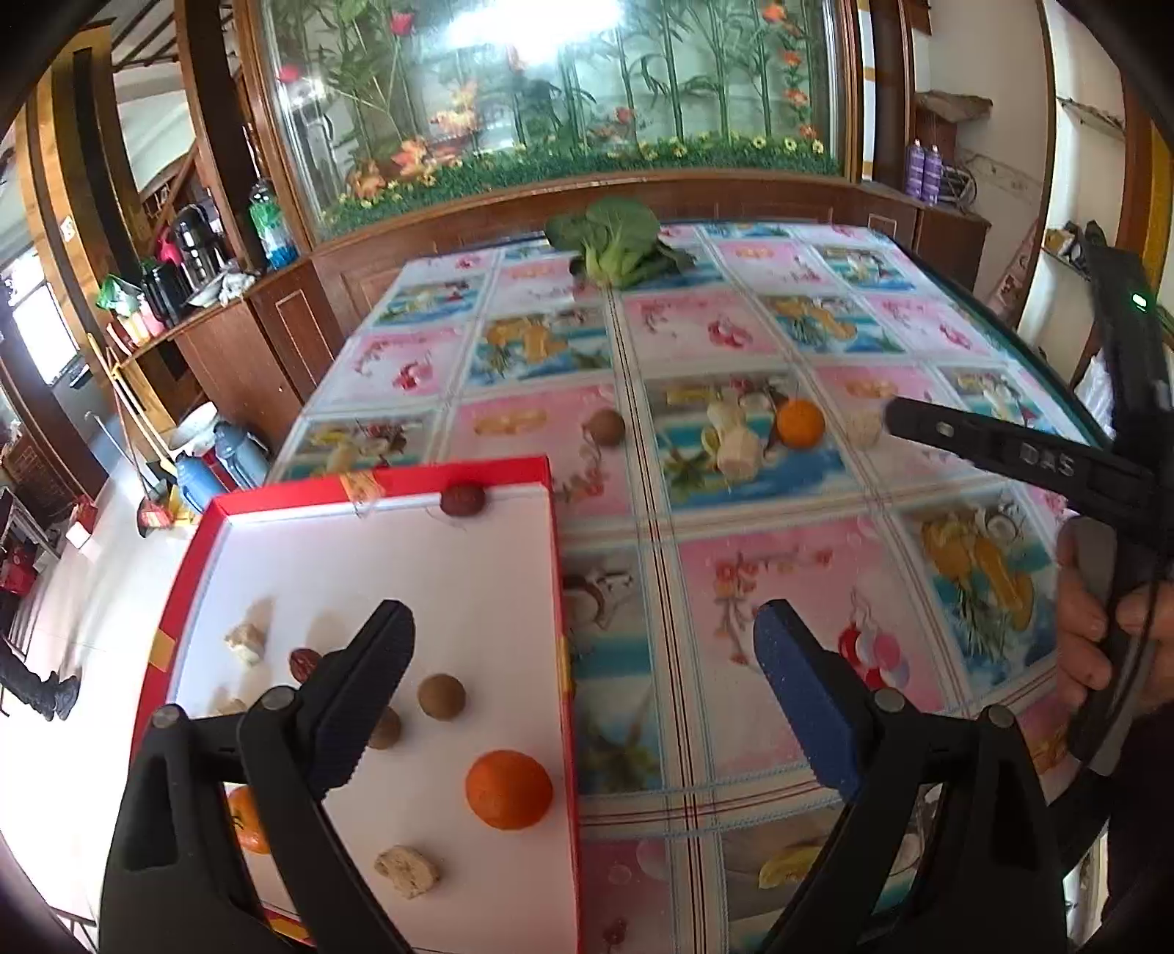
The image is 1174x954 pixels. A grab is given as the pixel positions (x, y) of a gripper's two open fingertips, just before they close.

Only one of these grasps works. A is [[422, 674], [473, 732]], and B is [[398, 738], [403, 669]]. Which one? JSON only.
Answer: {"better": "A", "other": "misses"}

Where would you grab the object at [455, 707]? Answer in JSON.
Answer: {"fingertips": [[417, 676], [483, 726]]}

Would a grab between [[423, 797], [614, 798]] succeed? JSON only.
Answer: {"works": true}

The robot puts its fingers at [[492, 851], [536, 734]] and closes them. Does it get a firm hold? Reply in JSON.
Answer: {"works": true}

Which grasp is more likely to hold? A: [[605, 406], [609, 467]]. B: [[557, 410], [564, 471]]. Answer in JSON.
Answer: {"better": "A", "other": "misses"}

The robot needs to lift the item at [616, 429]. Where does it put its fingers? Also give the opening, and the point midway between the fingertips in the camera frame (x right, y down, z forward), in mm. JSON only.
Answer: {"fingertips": [[564, 427], [652, 442]], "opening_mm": 61, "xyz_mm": [16, -33, 295]}

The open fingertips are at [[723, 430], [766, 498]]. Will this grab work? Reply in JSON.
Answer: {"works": true}

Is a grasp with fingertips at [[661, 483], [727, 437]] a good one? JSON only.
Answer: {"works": false, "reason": "slips"}

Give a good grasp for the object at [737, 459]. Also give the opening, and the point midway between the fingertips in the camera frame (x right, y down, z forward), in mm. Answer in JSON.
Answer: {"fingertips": [[701, 456], [775, 469]], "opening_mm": 47, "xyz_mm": [95, -13, 264]}

